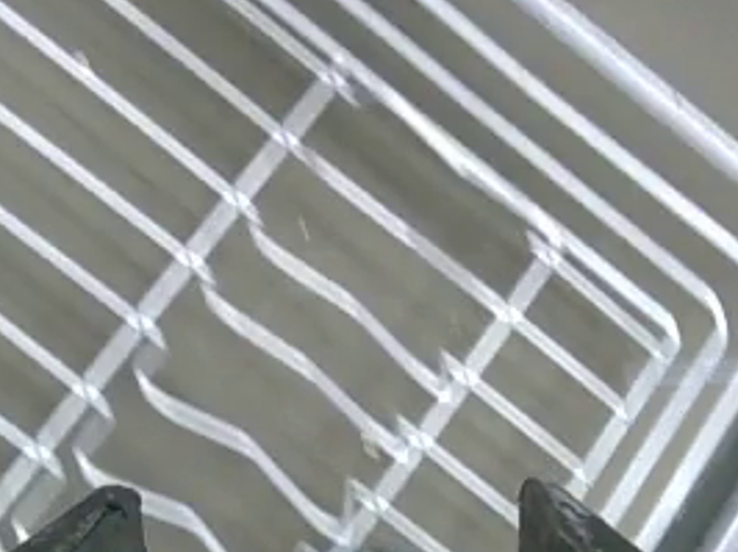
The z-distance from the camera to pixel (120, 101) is 42.5 cm.
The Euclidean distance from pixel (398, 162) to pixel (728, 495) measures 19.8 cm.
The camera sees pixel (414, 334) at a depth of 43.7 cm.
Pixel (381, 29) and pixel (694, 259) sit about 16.7 cm from each other.
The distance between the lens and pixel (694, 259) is 47.7 cm.
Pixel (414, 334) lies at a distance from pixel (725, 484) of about 15.0 cm.
